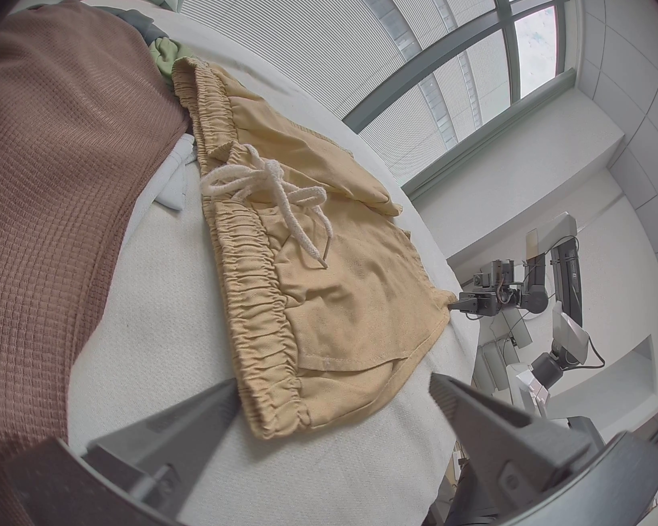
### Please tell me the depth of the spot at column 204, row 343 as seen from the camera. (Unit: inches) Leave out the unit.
3.4

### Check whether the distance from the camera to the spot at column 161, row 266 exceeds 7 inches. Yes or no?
No.

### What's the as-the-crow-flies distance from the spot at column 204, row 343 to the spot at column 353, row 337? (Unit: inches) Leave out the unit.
3.9

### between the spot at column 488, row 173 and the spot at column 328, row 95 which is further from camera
spot at column 488, row 173

